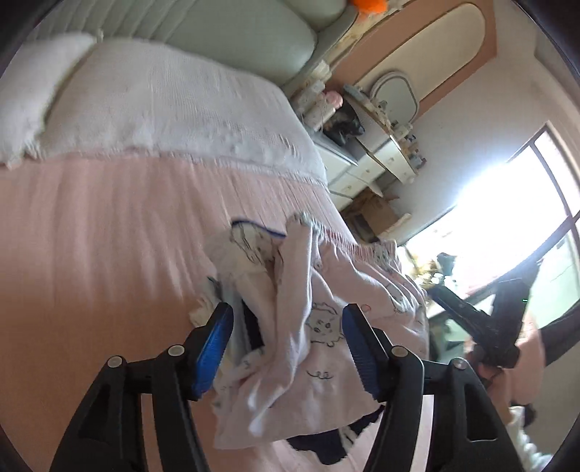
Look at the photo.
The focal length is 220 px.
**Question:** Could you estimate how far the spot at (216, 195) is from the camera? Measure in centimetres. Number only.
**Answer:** 34.9

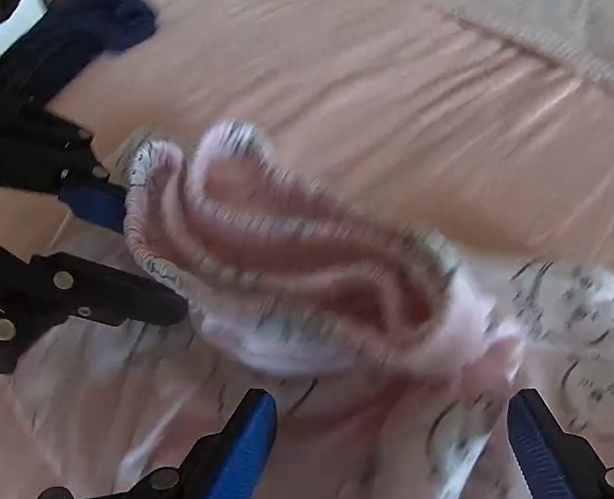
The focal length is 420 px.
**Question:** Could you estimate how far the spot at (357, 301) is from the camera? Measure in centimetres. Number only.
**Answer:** 14.4

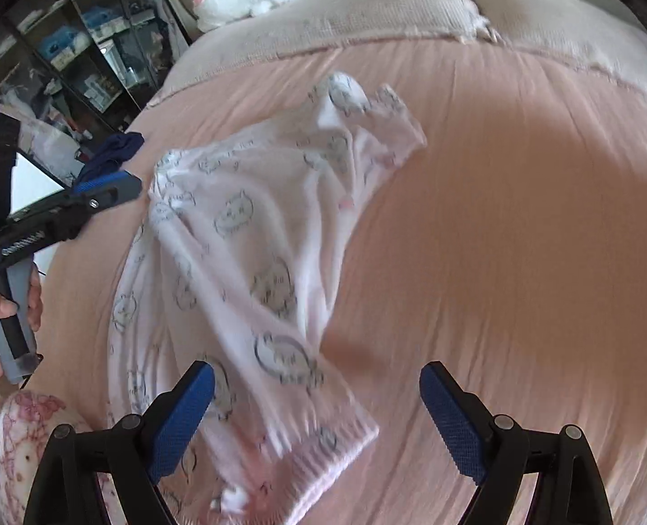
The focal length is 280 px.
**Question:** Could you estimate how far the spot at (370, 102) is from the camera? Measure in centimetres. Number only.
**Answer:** 20.8

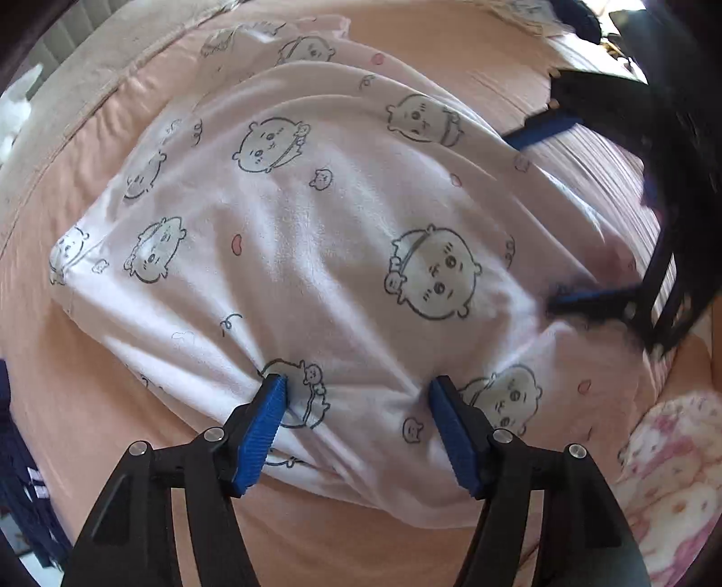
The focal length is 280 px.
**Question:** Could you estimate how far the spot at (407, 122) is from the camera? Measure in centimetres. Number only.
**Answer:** 15.2

